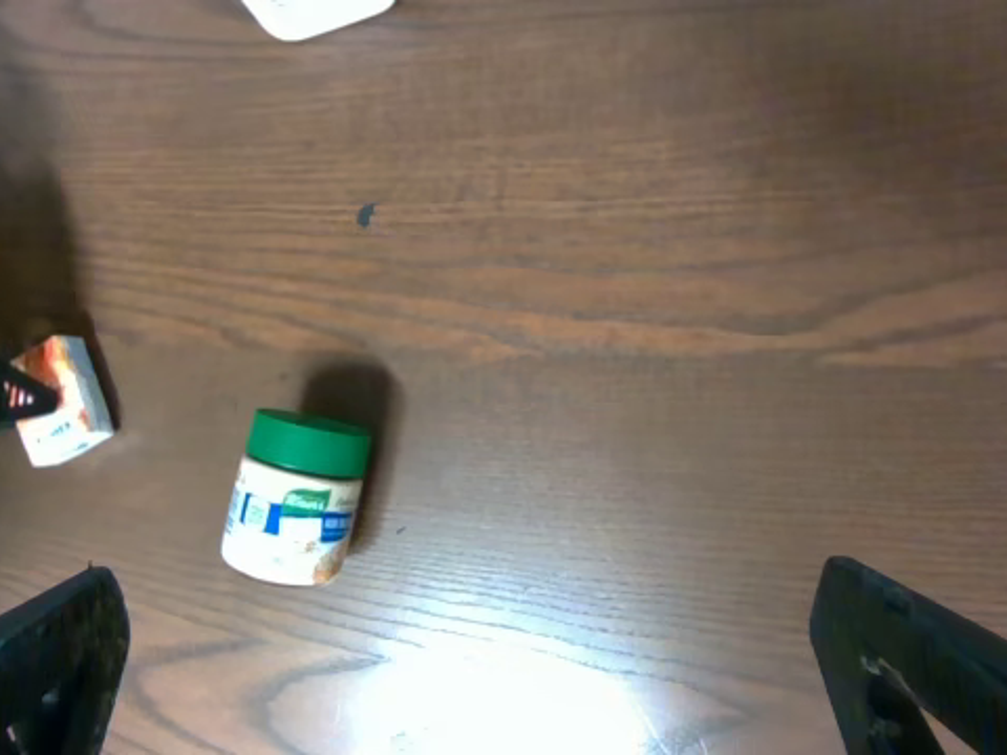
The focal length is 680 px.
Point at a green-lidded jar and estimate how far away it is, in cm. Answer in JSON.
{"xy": [307, 451], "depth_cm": 35.0}
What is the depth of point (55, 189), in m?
0.49
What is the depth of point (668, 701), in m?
0.35
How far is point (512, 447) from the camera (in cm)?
38.3
